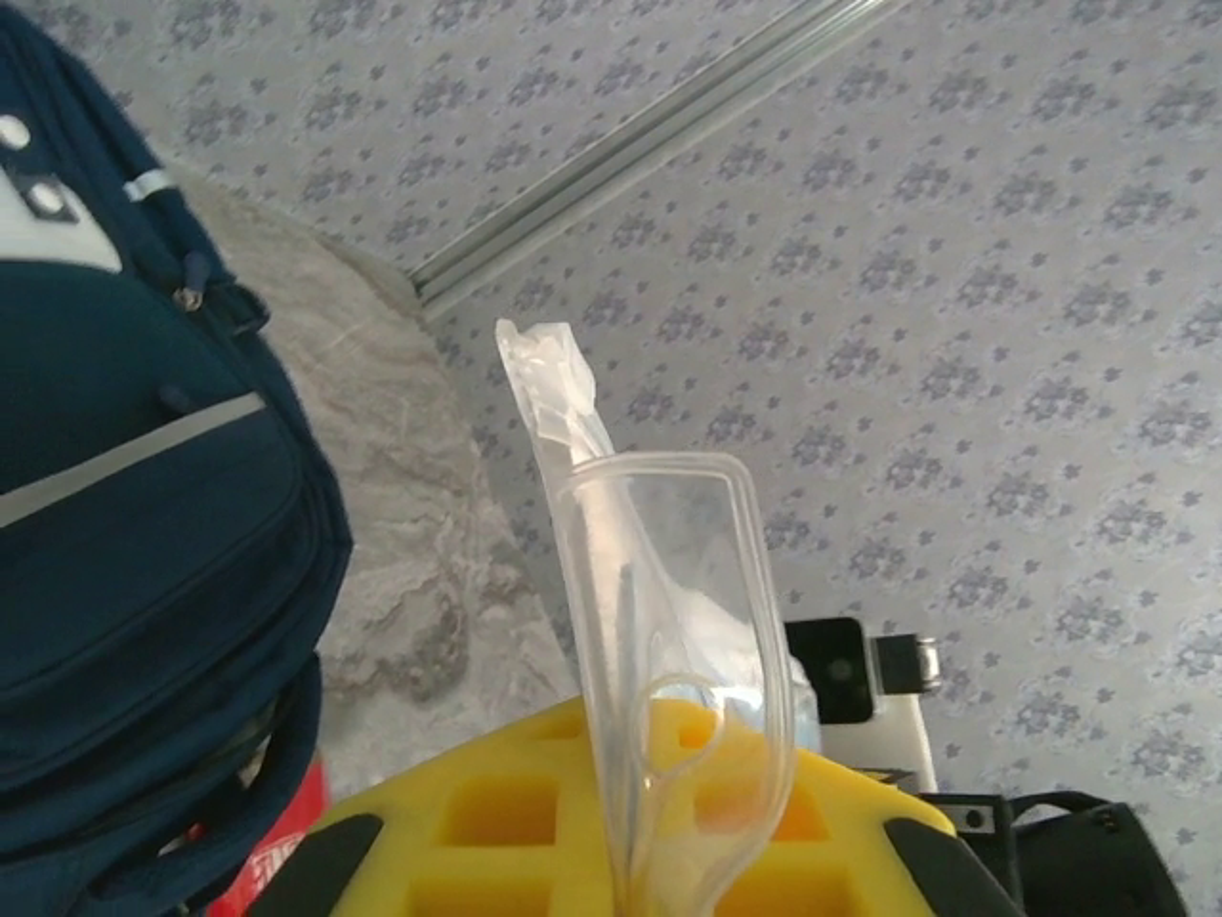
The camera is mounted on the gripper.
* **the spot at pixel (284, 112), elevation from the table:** 0.072 m
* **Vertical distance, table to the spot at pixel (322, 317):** 0.000 m
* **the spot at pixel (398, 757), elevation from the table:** 0.000 m
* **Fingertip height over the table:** 0.294 m
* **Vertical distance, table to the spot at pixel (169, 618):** 0.070 m
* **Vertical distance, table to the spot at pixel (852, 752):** 0.276 m
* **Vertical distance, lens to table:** 0.336 m
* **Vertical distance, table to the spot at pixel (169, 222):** 0.044 m
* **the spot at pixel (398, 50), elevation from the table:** 0.170 m
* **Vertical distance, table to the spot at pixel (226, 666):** 0.065 m
